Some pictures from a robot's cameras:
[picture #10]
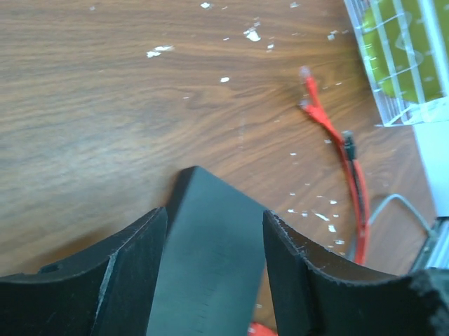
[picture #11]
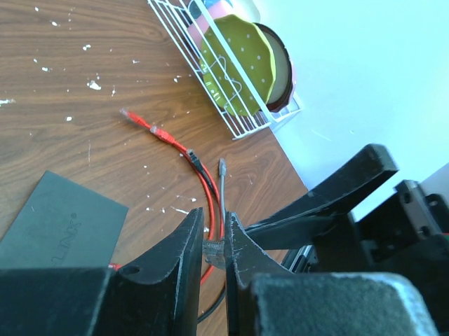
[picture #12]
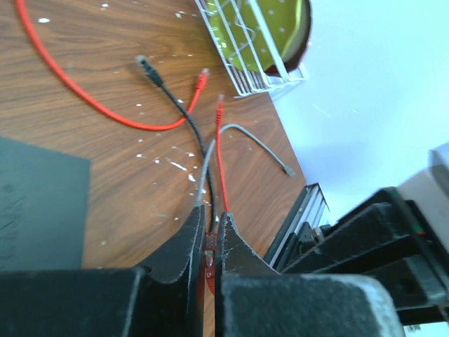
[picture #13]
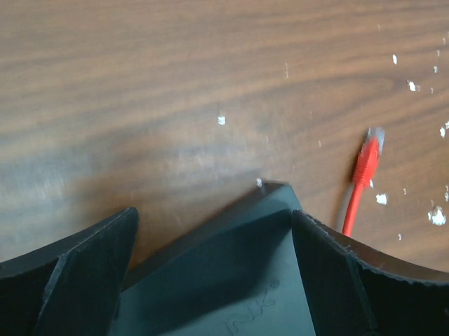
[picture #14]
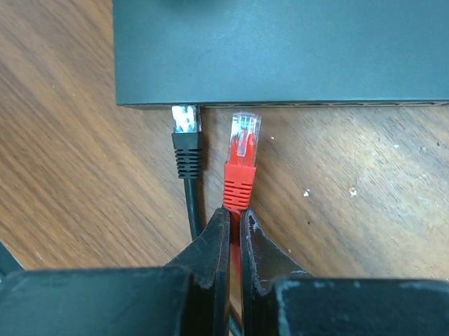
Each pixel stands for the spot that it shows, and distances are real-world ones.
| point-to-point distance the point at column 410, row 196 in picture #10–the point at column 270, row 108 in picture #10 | 419 millimetres. |
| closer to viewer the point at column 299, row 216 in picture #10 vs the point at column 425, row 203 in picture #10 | The point at column 299, row 216 in picture #10. |
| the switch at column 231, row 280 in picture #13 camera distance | 141 millimetres. |
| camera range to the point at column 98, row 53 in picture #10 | 200 millimetres. |
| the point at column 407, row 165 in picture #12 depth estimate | 679 millimetres. |
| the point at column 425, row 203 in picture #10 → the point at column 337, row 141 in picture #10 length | 367 millimetres. |
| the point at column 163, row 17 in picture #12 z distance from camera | 432 millimetres. |
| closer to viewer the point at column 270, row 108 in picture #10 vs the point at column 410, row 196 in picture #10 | The point at column 270, row 108 in picture #10. |
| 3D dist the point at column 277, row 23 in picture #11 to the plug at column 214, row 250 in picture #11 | 761 millimetres. |
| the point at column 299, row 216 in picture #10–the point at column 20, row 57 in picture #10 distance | 288 millimetres. |
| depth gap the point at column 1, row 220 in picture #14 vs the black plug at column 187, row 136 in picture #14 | 47 millimetres. |
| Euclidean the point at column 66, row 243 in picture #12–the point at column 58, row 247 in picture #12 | 6 millimetres. |
